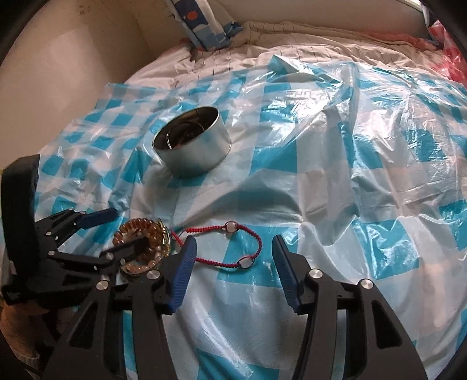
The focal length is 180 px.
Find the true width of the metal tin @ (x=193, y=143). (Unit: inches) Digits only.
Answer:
3.4
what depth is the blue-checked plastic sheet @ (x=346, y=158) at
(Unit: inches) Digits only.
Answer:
5.6
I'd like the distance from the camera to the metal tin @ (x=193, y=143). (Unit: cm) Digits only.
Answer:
18.7
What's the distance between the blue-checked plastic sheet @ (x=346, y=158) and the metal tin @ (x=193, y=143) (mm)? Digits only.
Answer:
157
